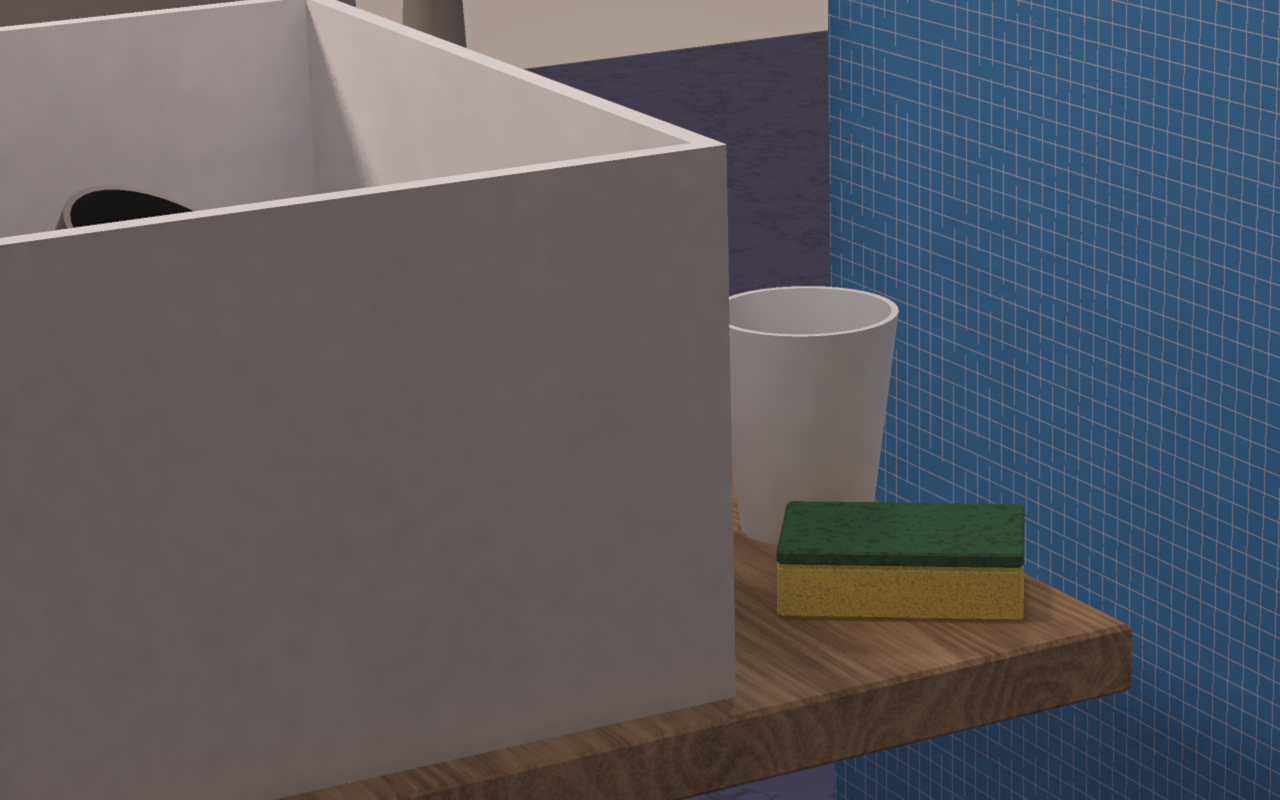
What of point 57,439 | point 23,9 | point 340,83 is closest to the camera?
point 57,439

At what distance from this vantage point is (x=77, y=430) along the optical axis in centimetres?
113.3

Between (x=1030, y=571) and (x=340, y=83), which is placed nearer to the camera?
(x=340, y=83)

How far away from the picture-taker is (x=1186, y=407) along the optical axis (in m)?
1.89

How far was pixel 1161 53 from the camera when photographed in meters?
1.86

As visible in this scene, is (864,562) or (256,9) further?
(256,9)

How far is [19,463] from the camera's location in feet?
3.69

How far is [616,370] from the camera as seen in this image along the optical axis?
1.23m

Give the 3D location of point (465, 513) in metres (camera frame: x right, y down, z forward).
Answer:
(-0.064, 0.042, 1.212)

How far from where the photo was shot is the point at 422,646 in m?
1.22

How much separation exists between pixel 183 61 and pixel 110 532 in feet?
1.43

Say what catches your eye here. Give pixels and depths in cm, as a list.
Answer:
- cup (806, 398): 142.6 cm

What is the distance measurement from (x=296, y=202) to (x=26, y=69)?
15.33 inches

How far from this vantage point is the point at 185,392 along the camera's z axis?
1.15 metres

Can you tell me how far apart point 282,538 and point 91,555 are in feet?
0.23

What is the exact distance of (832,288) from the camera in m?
1.49

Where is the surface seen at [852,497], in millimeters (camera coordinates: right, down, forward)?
(93, 43, 1452)

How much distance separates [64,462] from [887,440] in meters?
1.12
